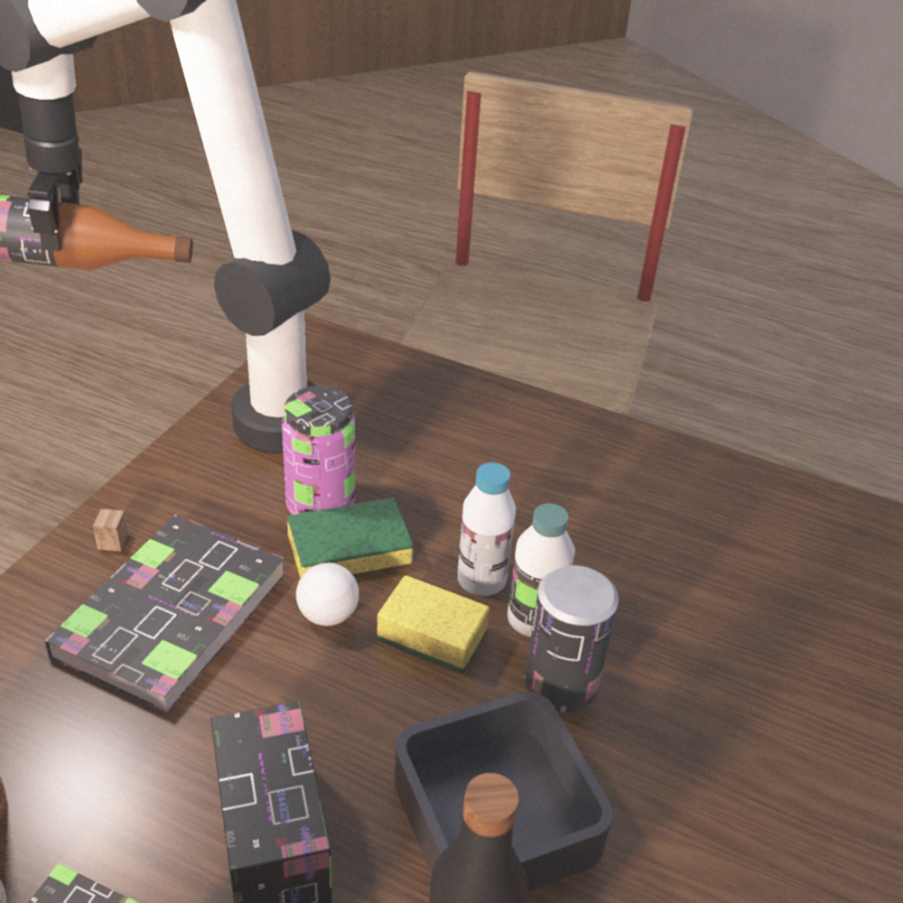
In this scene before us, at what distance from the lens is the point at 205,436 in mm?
1201

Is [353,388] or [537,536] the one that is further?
[353,388]

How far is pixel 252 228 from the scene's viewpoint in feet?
3.433

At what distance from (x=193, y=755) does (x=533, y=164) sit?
1.466 metres

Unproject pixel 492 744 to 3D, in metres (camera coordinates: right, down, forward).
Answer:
(0.034, 0.246, 0.903)

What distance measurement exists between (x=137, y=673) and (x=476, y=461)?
17.40 inches

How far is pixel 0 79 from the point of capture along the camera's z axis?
3.567 meters

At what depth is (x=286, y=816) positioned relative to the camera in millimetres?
758

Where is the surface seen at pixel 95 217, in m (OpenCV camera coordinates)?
(-0.415, -0.273, 1.257)

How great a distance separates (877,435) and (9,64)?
215.6cm

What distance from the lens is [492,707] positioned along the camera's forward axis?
2.880ft

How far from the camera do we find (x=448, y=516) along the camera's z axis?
112.3 cm

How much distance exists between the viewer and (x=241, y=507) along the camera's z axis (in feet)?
3.659

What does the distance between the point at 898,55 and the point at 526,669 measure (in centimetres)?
338.9

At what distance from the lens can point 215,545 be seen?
103.8 centimetres

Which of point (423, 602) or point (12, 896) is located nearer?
point (12, 896)

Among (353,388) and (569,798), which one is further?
(353,388)
